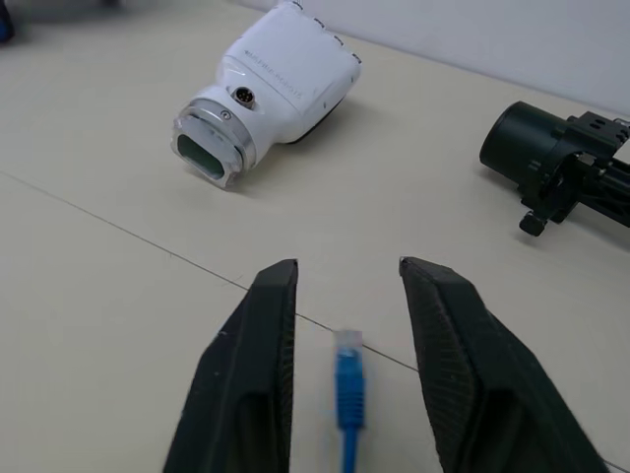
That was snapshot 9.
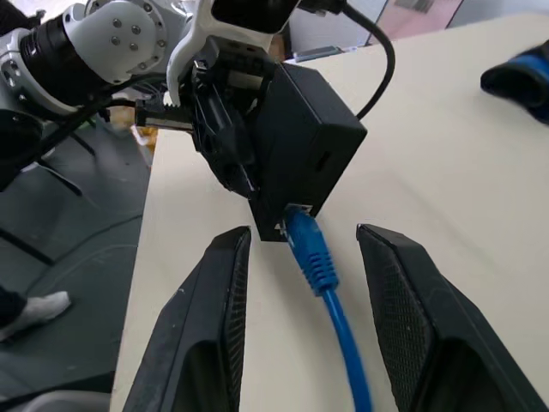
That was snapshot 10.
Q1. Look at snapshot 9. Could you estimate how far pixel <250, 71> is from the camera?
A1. Approx. 24.3 centimeters

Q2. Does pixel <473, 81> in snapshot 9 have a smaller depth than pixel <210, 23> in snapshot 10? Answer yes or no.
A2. No

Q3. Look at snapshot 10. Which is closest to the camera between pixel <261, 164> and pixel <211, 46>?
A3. Pixel <261, 164>

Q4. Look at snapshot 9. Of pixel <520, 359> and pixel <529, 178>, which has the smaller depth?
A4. Pixel <520, 359>

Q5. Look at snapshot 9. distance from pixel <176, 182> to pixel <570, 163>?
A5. Approx. 25.1 centimeters

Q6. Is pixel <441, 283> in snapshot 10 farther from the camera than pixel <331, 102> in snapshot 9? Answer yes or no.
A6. No

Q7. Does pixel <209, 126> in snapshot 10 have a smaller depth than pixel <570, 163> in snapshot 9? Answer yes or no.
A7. Yes

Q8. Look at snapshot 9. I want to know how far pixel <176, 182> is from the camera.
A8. Approx. 26.8 centimeters

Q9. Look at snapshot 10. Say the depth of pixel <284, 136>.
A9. Approx. 11.8 centimeters

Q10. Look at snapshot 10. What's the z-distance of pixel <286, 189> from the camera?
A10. Approx. 11.8 centimeters

